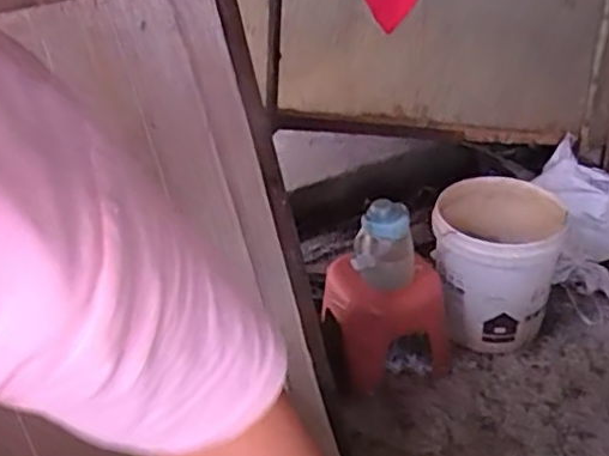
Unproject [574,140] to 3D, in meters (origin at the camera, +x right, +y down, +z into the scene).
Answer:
(0.787, -0.255, 2.024)

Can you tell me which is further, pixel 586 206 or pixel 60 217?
pixel 586 206

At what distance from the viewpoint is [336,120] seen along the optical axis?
157.7 centimetres

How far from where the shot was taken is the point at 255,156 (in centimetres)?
118.2

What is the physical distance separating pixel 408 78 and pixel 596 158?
874mm

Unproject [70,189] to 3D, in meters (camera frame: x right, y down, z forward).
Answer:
(-0.065, -0.011, 0.196)

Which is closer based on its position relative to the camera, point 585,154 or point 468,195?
point 468,195

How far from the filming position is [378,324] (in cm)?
174.9

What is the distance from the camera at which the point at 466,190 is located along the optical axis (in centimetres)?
176.0

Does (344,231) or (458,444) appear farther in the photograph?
(344,231)

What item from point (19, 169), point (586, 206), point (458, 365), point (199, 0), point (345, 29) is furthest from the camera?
point (586, 206)

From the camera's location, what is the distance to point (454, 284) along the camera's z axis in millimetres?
1666

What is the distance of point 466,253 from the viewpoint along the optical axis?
158.2 centimetres

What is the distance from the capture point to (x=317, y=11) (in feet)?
4.582

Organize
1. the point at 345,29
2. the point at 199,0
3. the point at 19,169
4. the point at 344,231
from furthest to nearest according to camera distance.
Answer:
the point at 344,231 > the point at 345,29 > the point at 199,0 > the point at 19,169

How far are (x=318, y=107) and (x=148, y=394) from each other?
1285mm

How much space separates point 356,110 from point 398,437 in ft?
2.403

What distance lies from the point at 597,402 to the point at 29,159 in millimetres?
1622

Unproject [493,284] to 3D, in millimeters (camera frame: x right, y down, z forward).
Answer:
(433, 129, 1597)

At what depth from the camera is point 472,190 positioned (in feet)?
5.755

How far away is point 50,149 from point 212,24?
980mm

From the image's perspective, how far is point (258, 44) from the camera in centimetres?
134.7

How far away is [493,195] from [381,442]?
66.6 centimetres
